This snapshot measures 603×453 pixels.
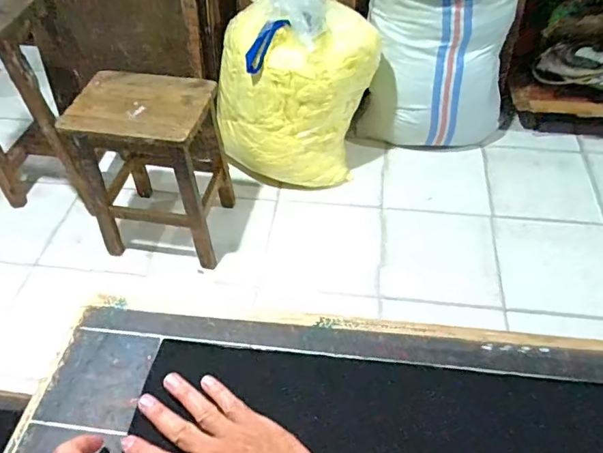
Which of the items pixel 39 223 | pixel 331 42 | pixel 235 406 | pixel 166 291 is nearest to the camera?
pixel 235 406

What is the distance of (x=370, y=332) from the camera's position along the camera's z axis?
0.513 meters

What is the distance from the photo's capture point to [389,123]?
199.8 centimetres

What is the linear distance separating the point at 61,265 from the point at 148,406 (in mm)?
1486

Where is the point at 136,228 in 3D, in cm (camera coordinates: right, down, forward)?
(-59.8, 0.6, 180.7)

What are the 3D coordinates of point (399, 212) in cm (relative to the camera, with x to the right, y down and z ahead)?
(36.1, -5.2, 183.4)

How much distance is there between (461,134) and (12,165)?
1.764 meters

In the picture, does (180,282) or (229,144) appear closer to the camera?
(180,282)

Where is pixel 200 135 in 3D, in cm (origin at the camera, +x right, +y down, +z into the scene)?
(-33.6, -30.2, 164.9)

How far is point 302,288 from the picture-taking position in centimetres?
167.1

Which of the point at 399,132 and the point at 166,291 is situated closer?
the point at 166,291

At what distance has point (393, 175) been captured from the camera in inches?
76.69

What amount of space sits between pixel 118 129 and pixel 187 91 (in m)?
0.246

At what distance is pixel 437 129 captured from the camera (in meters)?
1.974

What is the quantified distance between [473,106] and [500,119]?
0.226 metres

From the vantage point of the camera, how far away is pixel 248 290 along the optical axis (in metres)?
1.683

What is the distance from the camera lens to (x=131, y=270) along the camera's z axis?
5.669 feet

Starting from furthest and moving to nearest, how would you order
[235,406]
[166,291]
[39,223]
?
1. [39,223]
2. [166,291]
3. [235,406]

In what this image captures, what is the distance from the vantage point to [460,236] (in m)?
1.791

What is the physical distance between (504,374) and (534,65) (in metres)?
2.092

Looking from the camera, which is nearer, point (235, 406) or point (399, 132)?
point (235, 406)

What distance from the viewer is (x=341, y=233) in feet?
5.892

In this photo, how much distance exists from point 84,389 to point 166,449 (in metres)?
0.113
